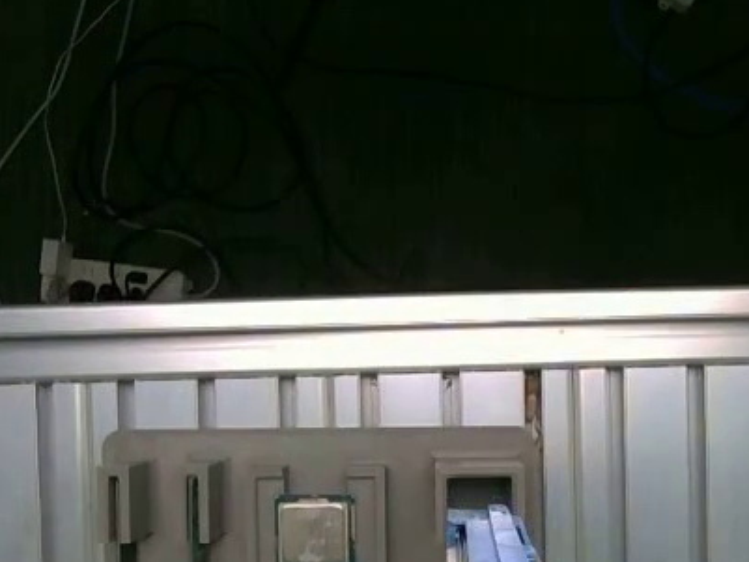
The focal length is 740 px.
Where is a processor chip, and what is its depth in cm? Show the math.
Location: (312, 523)
Edge pixels: (277, 534), (352, 534)
Apparent size = 352 − 277 = 75 px
Physical size ≈ 3.5 cm
Depth = focal length × physical size ÷ apparent size = 740 × 3.5 ÷ 75 = 34.5 cm
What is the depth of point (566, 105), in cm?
118.8
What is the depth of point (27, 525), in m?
0.360
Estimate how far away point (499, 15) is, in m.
1.182
